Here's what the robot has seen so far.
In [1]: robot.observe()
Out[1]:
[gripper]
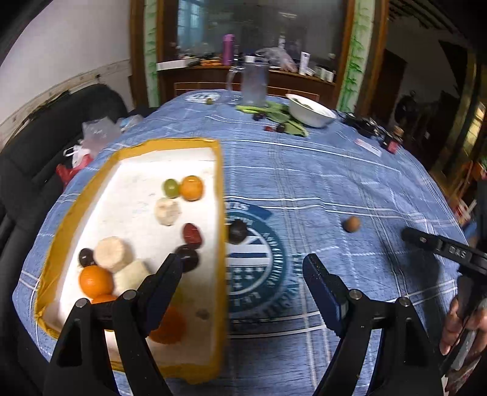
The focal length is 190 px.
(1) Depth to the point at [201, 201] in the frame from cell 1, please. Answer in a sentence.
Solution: In camera coordinates, the point at [201, 201] in the frame from cell 1 has a depth of 23.8 cm.
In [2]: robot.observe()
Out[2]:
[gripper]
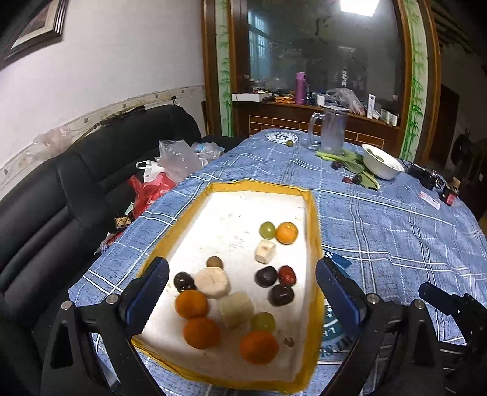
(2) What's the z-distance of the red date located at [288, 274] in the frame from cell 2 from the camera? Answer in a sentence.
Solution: Looking through the camera, the red date located at [288, 274] in the frame from cell 2 is about 20.7 cm away.
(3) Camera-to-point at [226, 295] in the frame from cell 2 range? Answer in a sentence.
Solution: The point at [226, 295] in the frame from cell 2 appears at a camera distance of 19.4 cm.
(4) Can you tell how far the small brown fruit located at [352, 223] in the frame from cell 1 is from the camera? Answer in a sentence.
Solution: The small brown fruit located at [352, 223] in the frame from cell 1 has a depth from the camera of 21.2 cm.
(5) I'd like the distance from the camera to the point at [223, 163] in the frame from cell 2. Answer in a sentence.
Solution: Measured from the camera, the point at [223, 163] in the frame from cell 2 is 46.7 cm away.
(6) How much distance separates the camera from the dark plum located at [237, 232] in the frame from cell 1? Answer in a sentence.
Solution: The dark plum located at [237, 232] in the frame from cell 1 sits 19.3 cm from the camera.
